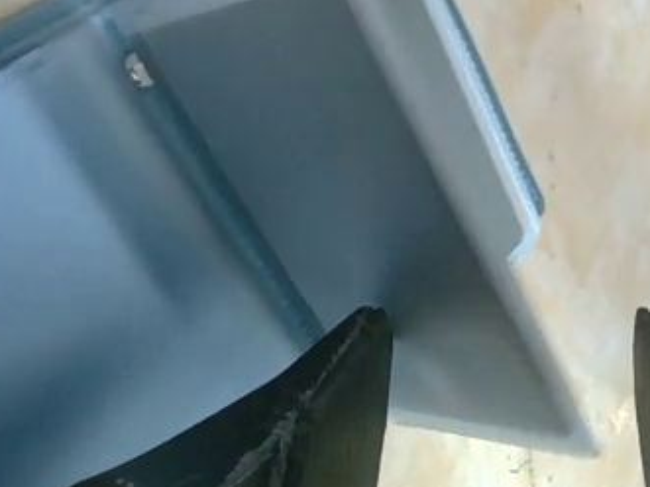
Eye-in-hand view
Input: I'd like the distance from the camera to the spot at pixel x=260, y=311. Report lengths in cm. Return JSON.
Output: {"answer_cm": 16.2}
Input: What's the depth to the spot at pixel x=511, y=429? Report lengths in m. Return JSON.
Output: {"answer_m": 0.145}
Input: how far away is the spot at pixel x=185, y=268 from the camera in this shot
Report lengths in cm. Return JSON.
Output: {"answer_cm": 15.2}
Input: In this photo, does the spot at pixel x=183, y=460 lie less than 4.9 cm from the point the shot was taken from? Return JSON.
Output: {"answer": false}
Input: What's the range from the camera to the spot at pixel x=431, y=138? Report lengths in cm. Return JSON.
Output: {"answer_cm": 11.7}
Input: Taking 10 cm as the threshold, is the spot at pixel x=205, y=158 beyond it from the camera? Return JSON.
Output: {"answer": true}
